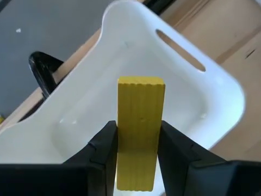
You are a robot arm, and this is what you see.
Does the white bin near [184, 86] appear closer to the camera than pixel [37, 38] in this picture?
yes
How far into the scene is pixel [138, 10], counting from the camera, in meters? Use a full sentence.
The depth of pixel [138, 10] is 0.155 meters.
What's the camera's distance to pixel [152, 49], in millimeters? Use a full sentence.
Seen from the camera, pixel [152, 49] lies at a depth of 208 millimeters.
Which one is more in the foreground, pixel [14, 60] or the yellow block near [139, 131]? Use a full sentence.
Looking at pixel [14, 60] and the yellow block near [139, 131], the camera sits closer to the yellow block near [139, 131].
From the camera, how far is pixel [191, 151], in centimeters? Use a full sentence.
Looking through the camera, pixel [191, 151] is about 7.0 centimeters away.
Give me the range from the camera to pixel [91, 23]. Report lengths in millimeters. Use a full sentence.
Relative to the camera, pixel [91, 23] sits at a depth of 1219 millimeters.
